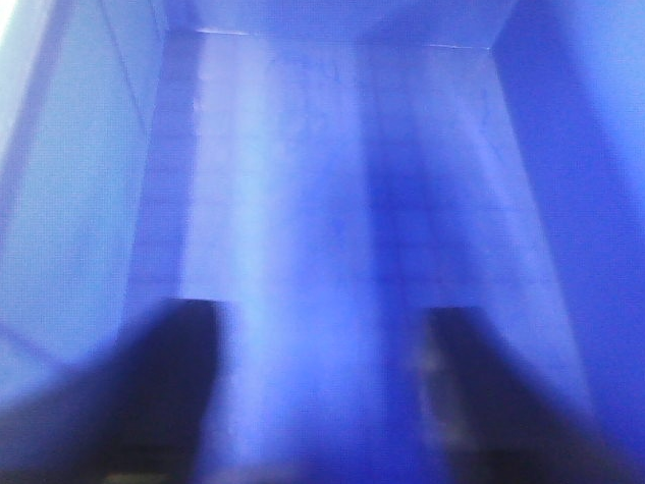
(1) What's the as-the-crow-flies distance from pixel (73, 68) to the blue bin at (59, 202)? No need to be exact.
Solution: 67mm
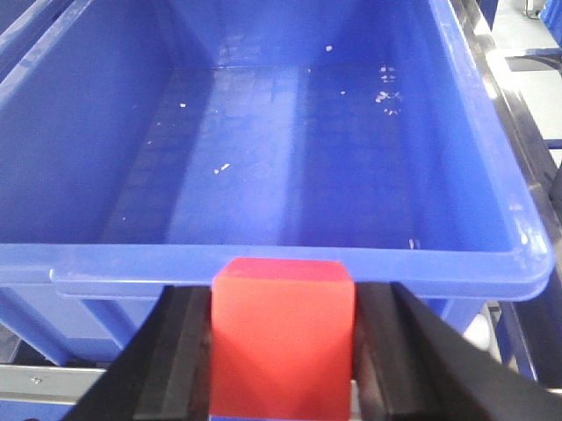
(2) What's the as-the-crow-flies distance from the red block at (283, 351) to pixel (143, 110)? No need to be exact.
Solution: 501mm
